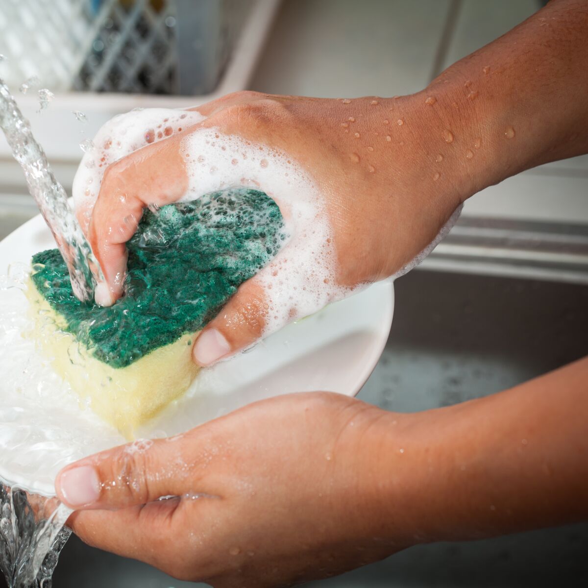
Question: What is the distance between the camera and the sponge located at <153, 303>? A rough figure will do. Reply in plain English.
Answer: About 35 cm from the camera.

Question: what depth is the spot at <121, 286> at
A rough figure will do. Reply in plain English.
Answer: I'd say 36 cm.

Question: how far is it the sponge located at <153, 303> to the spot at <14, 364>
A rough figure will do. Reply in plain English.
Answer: Close to 6 cm.

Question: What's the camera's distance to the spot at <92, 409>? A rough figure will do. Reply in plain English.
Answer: Somewhere near 34 cm.

